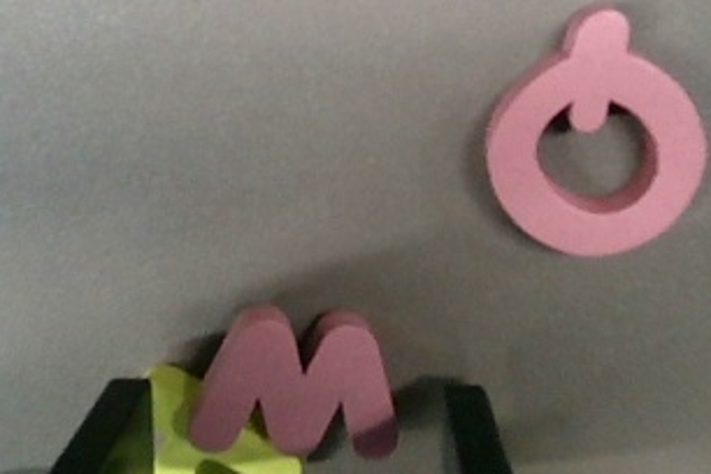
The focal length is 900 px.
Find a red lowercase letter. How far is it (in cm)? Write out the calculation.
Pixel: (298, 386)
Edge pixels: (205, 377), (389, 386)
Size in the image = √((389 - 205)² + (386 - 377)²) = 184 px
Real size ≈ 3.1 cm
Distance from the camera = focal length · real size / size in the image = 900 · 3.1 / 184 = 15.2 cm
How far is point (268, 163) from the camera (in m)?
0.153
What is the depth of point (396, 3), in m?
0.144
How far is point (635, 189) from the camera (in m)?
0.143
